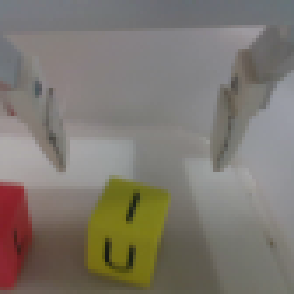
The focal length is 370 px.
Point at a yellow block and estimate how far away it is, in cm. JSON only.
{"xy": [127, 229], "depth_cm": 17.5}
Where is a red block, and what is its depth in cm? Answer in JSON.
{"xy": [12, 225], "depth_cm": 17.0}
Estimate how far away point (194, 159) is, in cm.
27.8
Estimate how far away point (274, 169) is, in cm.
25.6
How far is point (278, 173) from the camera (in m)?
0.253
